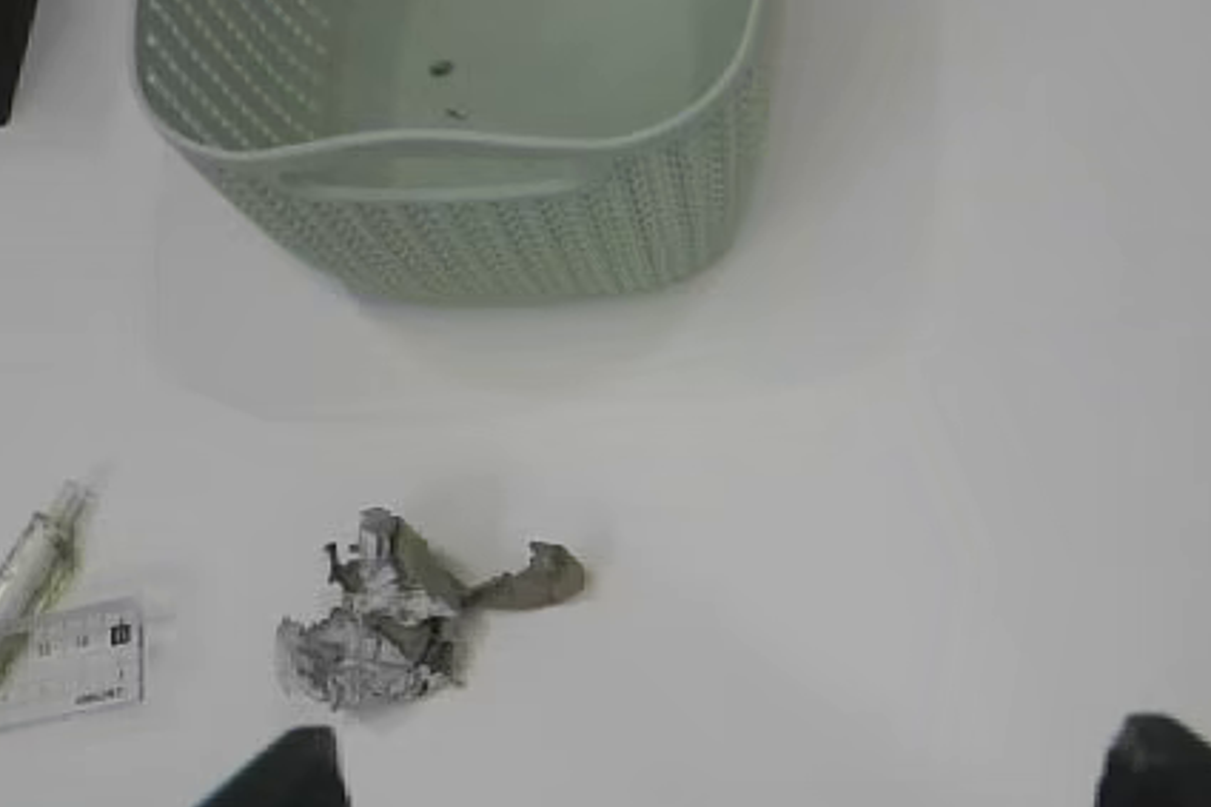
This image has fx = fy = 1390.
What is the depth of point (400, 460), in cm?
38.2
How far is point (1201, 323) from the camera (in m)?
0.37
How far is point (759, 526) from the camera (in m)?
0.36
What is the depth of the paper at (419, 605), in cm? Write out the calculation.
Physical size ~ 4.4 cm
Edge pixels: (361, 522), (461, 664)
Size in pixels = sqrt((461 - 361)**2 + (664 - 522)**2) = 174 px
Depth = focal length * physical size / size in pixels = 1390 * 4.4 / 174 = 35.1 cm
